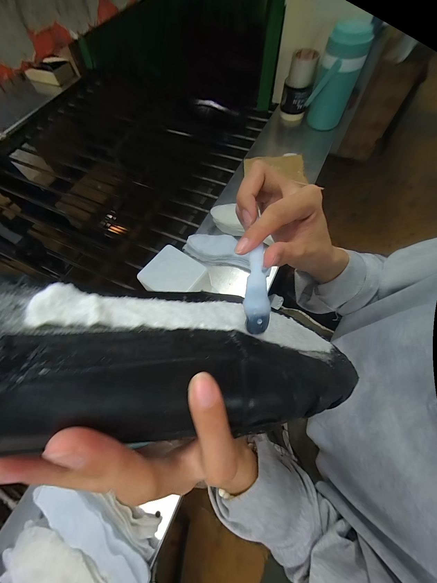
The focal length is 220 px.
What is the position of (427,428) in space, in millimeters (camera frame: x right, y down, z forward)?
(180, 119, 188)

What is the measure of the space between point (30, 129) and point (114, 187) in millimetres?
352

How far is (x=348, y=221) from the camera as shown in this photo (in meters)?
1.600

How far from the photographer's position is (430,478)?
16.5cm

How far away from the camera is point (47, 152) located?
3.091 ft

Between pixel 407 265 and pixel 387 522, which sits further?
pixel 407 265

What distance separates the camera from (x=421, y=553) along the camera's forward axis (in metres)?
0.151

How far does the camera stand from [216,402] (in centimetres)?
10.2

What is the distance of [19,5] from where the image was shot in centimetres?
19.5

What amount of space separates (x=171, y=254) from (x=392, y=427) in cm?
39.5

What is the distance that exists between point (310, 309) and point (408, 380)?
0.155 meters

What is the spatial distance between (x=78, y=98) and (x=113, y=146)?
1.046ft

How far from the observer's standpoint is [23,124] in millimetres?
856

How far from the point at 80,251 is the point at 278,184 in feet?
3.385

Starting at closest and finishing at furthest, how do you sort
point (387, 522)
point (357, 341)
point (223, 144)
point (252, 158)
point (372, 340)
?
point (387, 522)
point (372, 340)
point (357, 341)
point (252, 158)
point (223, 144)

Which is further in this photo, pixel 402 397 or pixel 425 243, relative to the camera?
pixel 425 243

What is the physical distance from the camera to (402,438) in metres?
0.194

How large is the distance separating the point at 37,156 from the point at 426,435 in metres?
1.372

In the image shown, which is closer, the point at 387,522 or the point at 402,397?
the point at 387,522

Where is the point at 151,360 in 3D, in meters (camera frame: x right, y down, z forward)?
(-0.029, 0.030, 0.095)

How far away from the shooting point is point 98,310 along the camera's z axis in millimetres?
98

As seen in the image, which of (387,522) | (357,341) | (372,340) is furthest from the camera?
(357,341)

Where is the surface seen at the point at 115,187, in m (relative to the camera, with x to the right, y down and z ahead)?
(-0.485, -0.491, 1.026)
